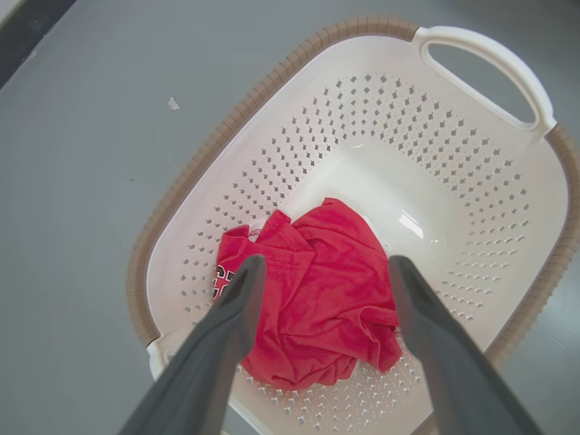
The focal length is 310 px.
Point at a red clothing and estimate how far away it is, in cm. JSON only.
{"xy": [320, 299], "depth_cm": 28.1}
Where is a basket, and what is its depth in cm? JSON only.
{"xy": [570, 210], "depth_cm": 19.0}
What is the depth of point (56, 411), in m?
0.324
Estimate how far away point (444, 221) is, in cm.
32.1
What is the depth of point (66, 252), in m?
0.361
